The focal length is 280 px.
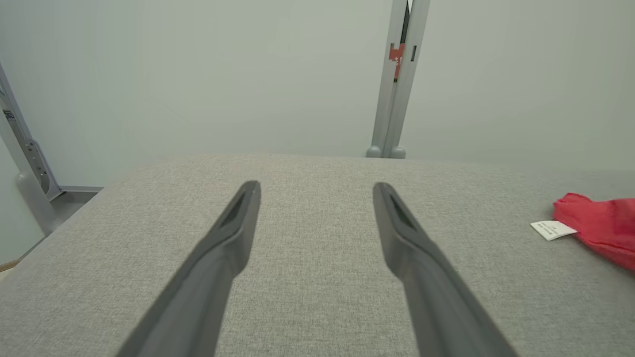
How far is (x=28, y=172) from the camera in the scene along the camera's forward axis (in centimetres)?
57.9

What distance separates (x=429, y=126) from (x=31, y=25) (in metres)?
1.00

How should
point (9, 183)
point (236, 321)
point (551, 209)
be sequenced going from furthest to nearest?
point (9, 183) > point (551, 209) > point (236, 321)

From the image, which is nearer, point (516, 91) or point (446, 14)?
point (446, 14)

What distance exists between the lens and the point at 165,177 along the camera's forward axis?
1.223 ft

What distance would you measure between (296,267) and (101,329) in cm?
15.0

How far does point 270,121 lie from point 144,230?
49.9 cm

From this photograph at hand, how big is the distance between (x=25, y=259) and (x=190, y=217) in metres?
0.17

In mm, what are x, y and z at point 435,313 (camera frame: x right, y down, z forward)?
(26, 30, 62)

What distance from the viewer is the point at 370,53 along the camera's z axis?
0.66 metres

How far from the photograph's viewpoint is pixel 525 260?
257 millimetres

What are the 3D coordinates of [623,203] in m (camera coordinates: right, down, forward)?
(0.297, 0.025, 0.270)

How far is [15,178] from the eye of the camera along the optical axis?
55.3cm

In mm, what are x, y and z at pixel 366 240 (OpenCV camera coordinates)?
(48, 59, 270)

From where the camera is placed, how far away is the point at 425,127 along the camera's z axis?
2.461 ft

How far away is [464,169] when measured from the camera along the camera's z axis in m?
0.41

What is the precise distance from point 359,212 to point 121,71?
696 millimetres

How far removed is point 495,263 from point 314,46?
22.41 inches

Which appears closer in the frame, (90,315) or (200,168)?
(90,315)

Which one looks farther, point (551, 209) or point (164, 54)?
point (164, 54)

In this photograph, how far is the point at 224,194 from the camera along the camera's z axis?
13.06 inches

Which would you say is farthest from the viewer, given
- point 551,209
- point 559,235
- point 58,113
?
point 58,113

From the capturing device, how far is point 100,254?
0.820ft
